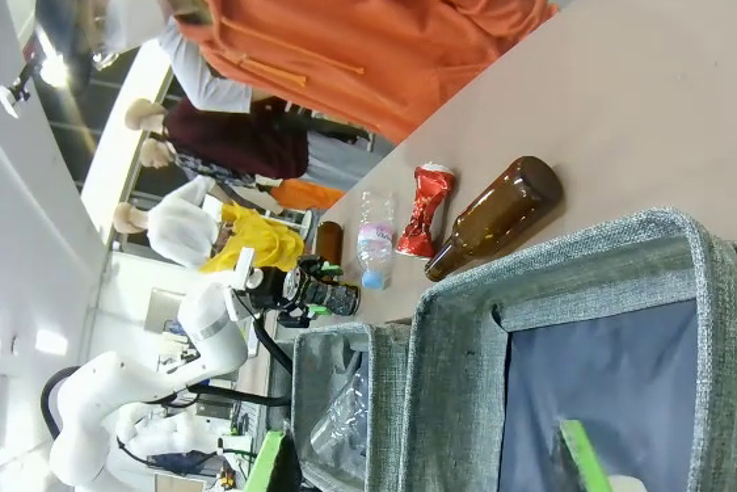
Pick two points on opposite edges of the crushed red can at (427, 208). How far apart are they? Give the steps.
True size ≈ 11.9 cm
Edge pixels: (415, 257), (438, 166)
Apparent size = √((438 - 415)² + (257 - 166)²) = 94 px
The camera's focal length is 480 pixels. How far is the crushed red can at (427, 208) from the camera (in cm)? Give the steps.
Depth = focal length × true size / apparent size = 480 × 11.9 / 94 = 60.8 cm
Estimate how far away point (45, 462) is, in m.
3.44
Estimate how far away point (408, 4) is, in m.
0.58
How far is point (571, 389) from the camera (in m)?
0.36
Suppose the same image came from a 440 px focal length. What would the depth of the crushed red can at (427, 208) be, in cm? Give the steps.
Depth = focal length × true size / apparent size = 440 × 11.9 / 94 = 55.7 cm
